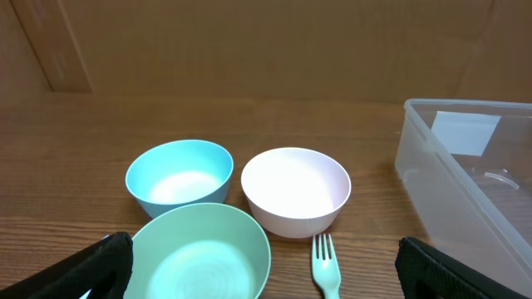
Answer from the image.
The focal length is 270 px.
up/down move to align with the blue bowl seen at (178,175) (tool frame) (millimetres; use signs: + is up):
-116
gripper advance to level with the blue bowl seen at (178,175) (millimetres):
237
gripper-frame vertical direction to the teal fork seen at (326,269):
down
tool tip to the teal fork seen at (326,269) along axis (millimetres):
102
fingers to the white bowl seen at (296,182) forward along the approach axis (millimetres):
221
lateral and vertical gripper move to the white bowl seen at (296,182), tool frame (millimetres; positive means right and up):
[37, -116]
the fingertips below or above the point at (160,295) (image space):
above
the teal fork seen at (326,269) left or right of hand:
right
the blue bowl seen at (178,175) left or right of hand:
left
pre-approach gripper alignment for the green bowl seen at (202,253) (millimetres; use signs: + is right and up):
[-63, -134]
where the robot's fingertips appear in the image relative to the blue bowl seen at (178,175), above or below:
below
